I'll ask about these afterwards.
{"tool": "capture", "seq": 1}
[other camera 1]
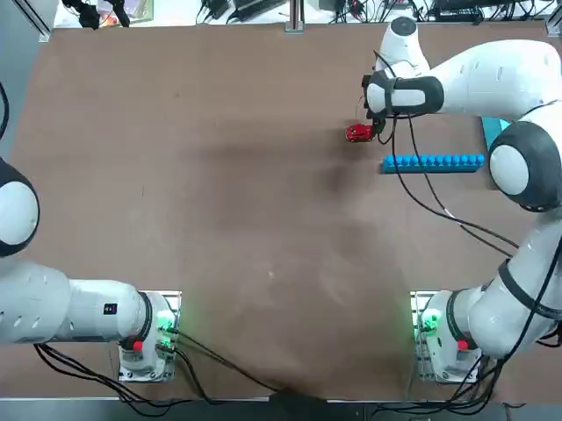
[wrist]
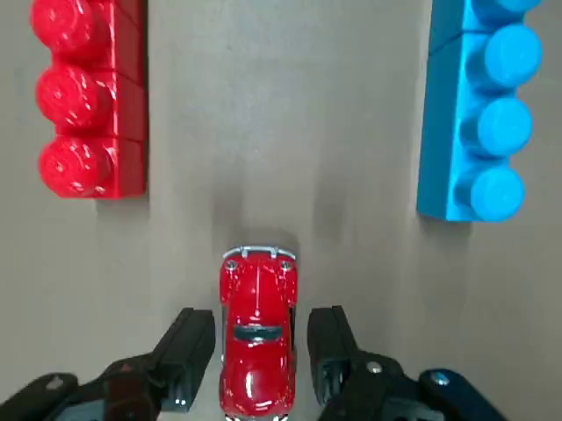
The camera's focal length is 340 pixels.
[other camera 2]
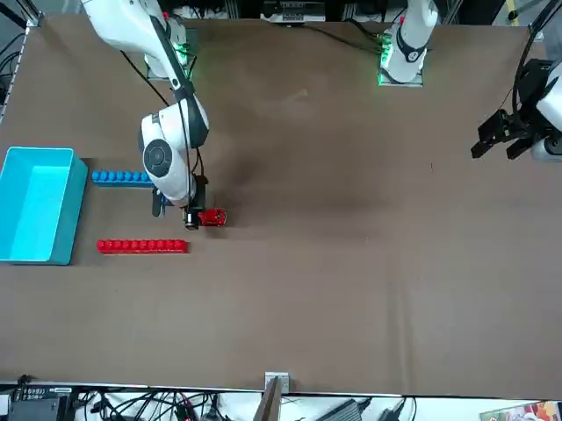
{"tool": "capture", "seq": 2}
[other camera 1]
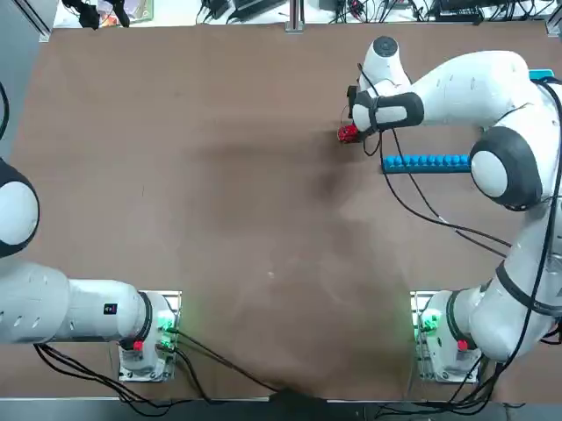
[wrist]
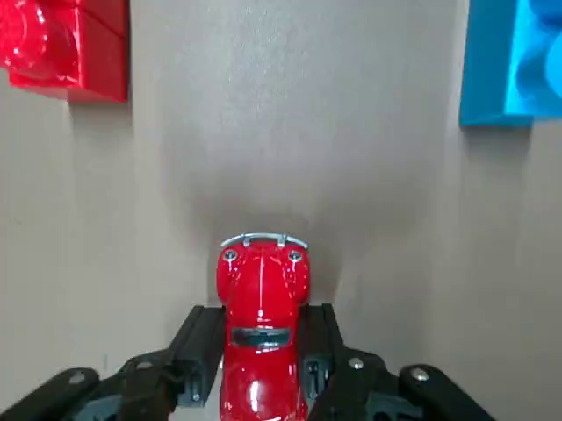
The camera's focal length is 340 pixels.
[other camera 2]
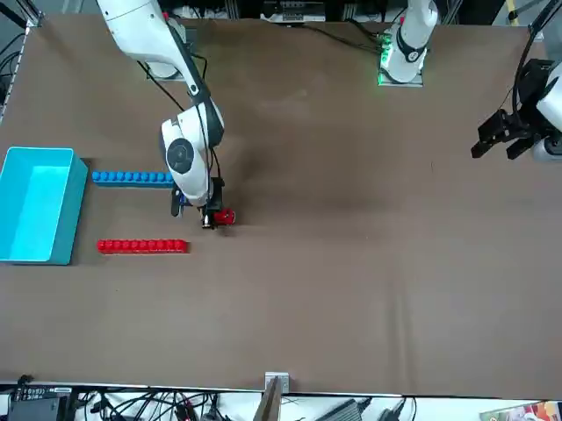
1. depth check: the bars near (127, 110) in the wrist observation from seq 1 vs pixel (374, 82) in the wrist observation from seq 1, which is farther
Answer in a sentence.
Of the bars near (127, 110) in the wrist observation from seq 1 and pixel (374, 82) in the wrist observation from seq 1, the one farther from the camera is pixel (374, 82) in the wrist observation from seq 1.
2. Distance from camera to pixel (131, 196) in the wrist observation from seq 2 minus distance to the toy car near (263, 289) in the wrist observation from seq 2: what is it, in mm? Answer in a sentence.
Subtracting the depth of the toy car near (263, 289) in the wrist observation from seq 2 from that of pixel (131, 196) in the wrist observation from seq 2 gives 43 millimetres.
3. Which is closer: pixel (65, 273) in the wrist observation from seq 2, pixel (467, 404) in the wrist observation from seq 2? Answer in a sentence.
Between pixel (467, 404) in the wrist observation from seq 2 and pixel (65, 273) in the wrist observation from seq 2, the nearer to the camera turns out to be pixel (467, 404) in the wrist observation from seq 2.
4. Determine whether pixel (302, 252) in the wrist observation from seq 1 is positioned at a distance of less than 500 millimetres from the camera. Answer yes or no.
yes
